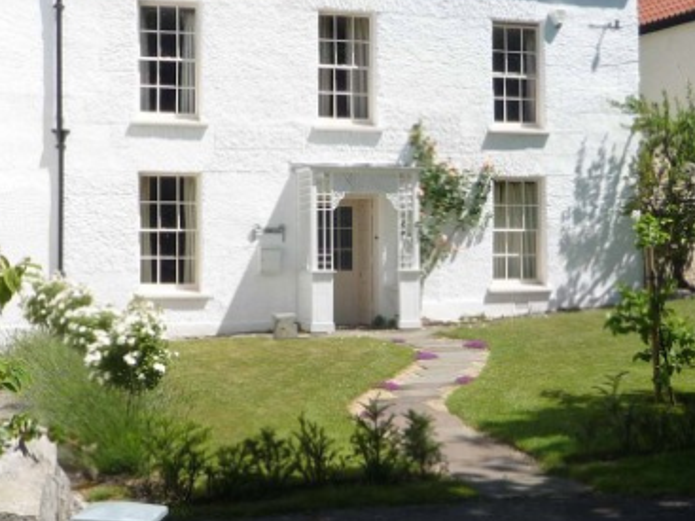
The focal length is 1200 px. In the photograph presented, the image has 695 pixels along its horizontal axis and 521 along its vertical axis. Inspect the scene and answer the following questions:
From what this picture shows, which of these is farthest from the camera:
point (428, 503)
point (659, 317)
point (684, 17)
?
point (684, 17)

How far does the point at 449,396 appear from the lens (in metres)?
12.9

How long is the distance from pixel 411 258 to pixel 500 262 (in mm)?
2361

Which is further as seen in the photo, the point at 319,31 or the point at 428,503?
the point at 319,31

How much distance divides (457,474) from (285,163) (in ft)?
34.5

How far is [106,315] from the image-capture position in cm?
1187

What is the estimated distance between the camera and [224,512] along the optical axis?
7.97 metres

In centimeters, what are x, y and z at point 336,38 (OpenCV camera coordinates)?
(-19, -369, 1988)

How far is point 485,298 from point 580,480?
11.5 m

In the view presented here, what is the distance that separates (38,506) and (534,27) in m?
18.7

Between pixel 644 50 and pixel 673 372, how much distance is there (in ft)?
55.8

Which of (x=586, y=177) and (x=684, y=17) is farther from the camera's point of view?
(x=684, y=17)

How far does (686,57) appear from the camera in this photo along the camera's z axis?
2562cm

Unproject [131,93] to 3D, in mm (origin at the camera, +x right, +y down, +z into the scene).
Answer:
(-3306, -2552, 18199)

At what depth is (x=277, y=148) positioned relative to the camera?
19.1 metres

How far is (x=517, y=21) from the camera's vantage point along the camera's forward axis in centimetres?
2078

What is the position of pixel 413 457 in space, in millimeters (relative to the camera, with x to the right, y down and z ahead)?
(497, 1486, 9196)

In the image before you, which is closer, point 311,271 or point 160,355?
point 160,355

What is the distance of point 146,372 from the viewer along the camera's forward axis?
11752 millimetres

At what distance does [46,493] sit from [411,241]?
15939mm

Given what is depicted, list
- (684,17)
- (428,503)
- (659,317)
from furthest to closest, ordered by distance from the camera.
(684,17) > (659,317) > (428,503)

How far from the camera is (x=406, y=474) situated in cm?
895

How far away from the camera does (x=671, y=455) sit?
984cm
